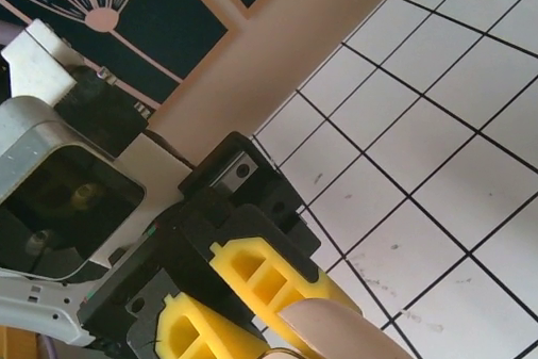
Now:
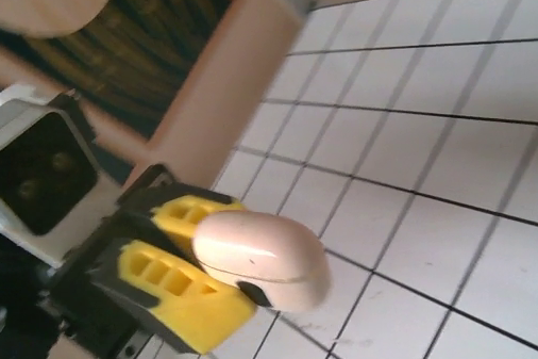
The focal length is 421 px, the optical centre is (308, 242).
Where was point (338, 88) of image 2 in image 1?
[494, 11]
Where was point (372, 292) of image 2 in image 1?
[461, 276]
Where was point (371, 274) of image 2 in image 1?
[465, 256]
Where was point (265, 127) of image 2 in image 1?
[385, 30]
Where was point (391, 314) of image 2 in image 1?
[476, 310]
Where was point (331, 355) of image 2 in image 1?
[392, 323]
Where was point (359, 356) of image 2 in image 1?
[424, 338]
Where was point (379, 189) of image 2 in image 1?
[507, 159]
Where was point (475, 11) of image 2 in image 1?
out of view
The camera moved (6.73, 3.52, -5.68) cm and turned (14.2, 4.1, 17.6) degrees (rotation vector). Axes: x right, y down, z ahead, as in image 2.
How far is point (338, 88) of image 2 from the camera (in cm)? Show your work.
In image 1: (494, 11)
Lens distortion: small
Corrected for the turn = (494, 11) rotated by (-14.2, -4.1, -17.6) degrees = (389, 101)
Shift in x = 389 − 338 = 51 px
Pixels from centre = 389 − 308 = 81 px
Depth = (focal length × move right − pixels from centre × move ahead) ÷ shift = (421 × 6.73 − 81 × (-5.68)) ÷ 51 = (2833.33 − (-460.08)) ÷ 51 = 3293.41 ÷ 51 = 64.6 cm
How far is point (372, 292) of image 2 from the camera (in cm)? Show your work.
In image 1: (461, 276)
Lens distortion: small
Corrected for the turn = (461, 276) rotated by (-14.2, -4.1, -17.6) degrees = (452, 336)
Shift in x = 452 − 372 = 80 px
Pixels from centre = 452 − 308 = 144 px
Depth = (focal length × move right − pixels from centre × move ahead) ÷ shift = (421 × 6.73 − 144 × (-5.68)) ÷ 80 = (2833.33 − (-817.92)) ÷ 80 = 3651.25 ÷ 80 = 45.6 cm
